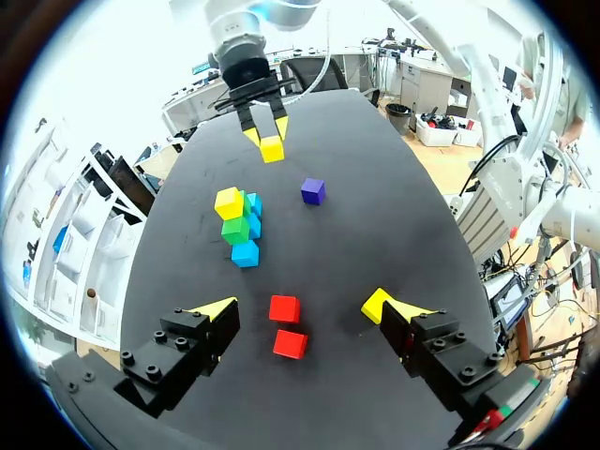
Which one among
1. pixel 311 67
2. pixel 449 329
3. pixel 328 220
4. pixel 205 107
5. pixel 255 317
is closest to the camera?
pixel 449 329

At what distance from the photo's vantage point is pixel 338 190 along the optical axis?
13.55 inches

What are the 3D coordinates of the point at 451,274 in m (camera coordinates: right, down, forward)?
(0.209, 0.066, 0.230)

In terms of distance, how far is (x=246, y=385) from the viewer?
7.43 inches

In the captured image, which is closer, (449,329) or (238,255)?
(449,329)

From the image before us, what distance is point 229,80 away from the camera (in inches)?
8.02

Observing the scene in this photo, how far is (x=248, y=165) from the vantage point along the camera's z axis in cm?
42.9

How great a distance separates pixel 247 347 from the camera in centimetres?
22.0

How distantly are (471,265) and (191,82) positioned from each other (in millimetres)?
3415

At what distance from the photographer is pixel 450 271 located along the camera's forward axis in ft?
0.762

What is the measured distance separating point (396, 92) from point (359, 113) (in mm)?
2515

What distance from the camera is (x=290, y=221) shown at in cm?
32.2

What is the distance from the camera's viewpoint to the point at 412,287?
234mm

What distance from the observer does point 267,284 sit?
268 mm

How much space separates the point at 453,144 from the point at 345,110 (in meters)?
1.850

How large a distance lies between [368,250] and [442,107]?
213.4 centimetres

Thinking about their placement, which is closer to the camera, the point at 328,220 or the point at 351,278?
the point at 351,278

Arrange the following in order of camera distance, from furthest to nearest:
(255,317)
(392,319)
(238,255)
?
(238,255), (255,317), (392,319)

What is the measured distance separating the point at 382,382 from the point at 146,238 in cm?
54.3

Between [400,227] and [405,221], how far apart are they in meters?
0.014

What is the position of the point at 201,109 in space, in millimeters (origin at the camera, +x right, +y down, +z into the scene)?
(-1737, -1932, 2398)

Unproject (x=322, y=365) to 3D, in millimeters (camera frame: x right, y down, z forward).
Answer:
(17, 165, 198)

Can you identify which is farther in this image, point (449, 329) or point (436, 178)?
point (436, 178)
